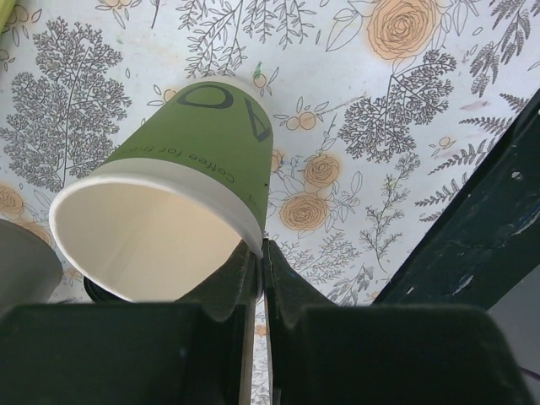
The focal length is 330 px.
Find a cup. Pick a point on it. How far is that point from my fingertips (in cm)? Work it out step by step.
Where the fingertips would meet: at (260, 245), depth ≈ 14.9 cm
Cup: at (160, 215), depth ≈ 16.3 cm
Forward = object depth − fingertip depth = 16.3 − 14.9 = 1.4 cm
Right of the fingertips ≈ -4.9 cm
Down from the fingertips ≈ -1.3 cm
Distance = √(forward² + right² + down²) = √(1.4² + (-4.9)² + (-1.3)²) = 5.3 cm
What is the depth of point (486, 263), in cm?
31.8
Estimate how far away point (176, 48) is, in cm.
19.5
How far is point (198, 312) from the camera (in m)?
0.034
